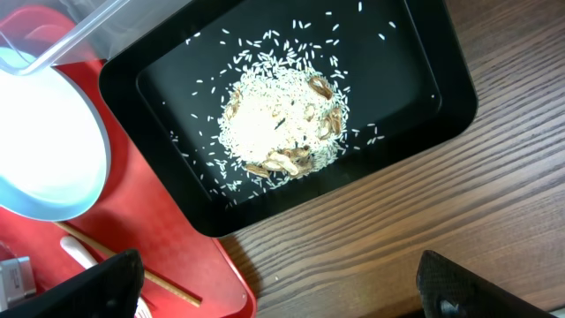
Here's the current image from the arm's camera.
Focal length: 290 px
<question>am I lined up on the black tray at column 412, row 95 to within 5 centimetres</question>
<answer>No.</answer>
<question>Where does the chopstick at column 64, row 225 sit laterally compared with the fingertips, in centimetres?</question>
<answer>Left: 26.4 centimetres.</answer>
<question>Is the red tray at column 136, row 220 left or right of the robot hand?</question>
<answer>Left.</answer>
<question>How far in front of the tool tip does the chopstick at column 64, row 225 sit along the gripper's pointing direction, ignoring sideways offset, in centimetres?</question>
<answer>20.6 centimetres.</answer>
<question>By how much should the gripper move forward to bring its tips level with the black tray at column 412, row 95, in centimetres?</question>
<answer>18.3 centimetres.</answer>
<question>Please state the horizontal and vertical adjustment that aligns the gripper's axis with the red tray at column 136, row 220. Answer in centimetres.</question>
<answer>Left: 16.9 centimetres, then down: 13.4 centimetres.</answer>
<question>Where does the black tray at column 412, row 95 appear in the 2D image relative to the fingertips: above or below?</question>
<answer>Above.</answer>
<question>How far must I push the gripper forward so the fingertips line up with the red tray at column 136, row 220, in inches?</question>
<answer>7.9 inches.</answer>
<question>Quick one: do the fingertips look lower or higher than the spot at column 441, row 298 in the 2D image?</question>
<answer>Higher.</answer>
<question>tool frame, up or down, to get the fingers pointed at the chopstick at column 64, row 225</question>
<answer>Down.</answer>
